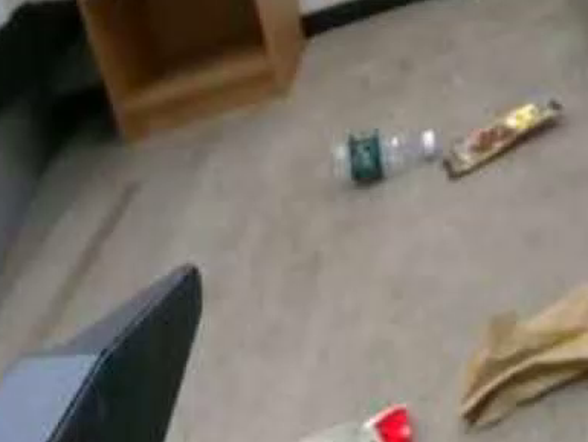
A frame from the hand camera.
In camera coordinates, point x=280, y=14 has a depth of one hundred eighty-three centimetres.
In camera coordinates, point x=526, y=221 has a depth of one hundred four centimetres.
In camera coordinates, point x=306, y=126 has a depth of one hundred fifty-nine centimetres.
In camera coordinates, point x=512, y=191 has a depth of one hundred eleven centimetres.
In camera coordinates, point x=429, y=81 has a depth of one hundred fifty-four centimetres.
